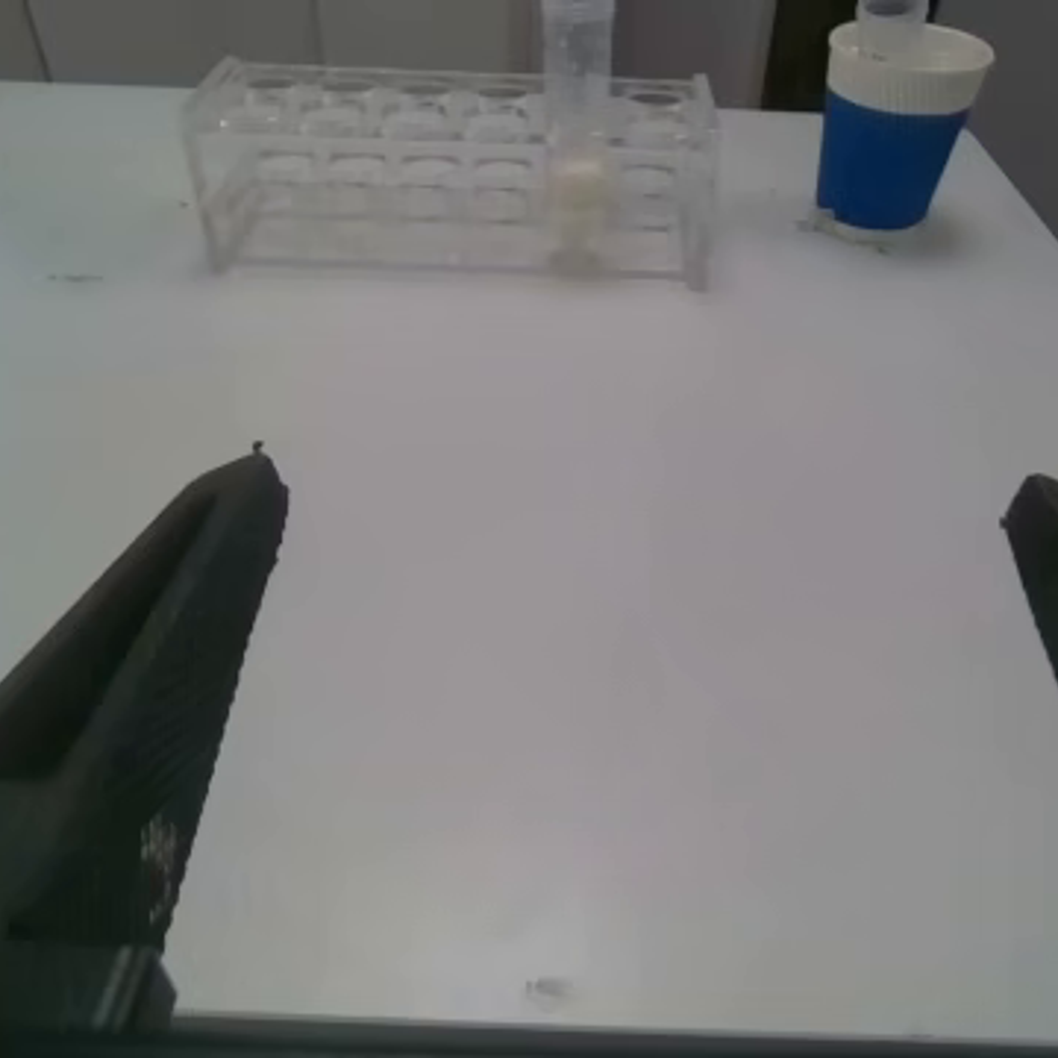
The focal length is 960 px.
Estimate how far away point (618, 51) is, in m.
1.187
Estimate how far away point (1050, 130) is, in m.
1.427
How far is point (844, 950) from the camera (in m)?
0.225
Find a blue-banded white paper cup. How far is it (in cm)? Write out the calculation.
Pixel: (903, 92)
Edges: (822, 127), (957, 139)
Size in the image = sqrt((957 - 822)**2 + (139 - 127)**2) = 136 px
True size ~ 6.5 cm
Depth = focal length * true size / size in the image = 960 * 6.5 / 136 = 45.9 cm
